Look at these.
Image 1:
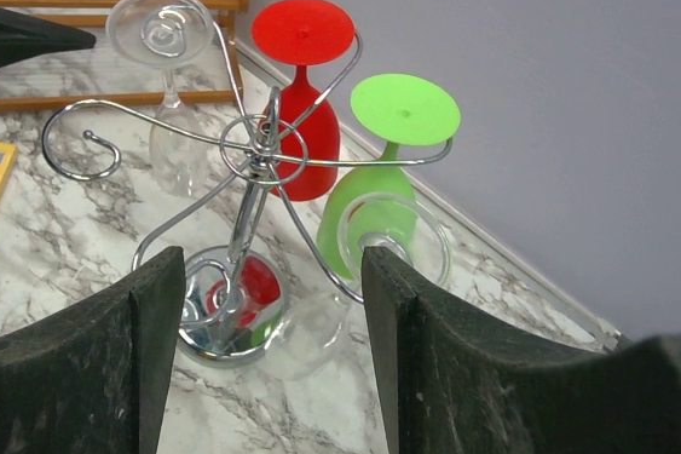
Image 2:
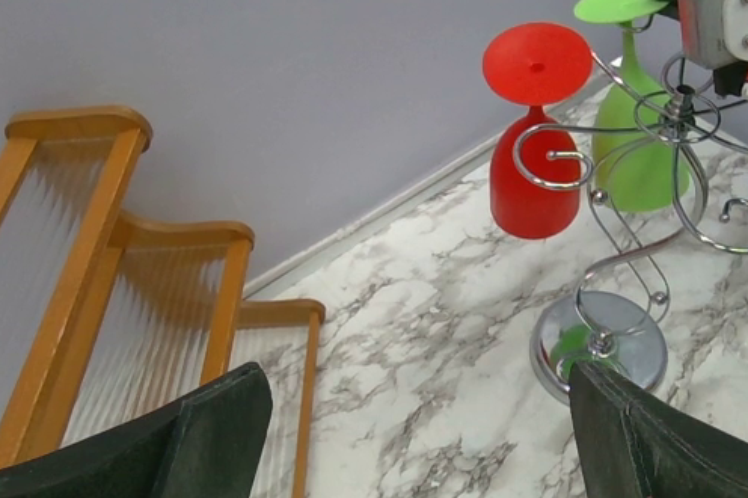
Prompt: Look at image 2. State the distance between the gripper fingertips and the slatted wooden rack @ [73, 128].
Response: The distance separating the slatted wooden rack @ [73, 128] from the fingertips is 17.4 inches.

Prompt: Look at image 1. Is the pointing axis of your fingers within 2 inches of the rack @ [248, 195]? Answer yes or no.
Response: no

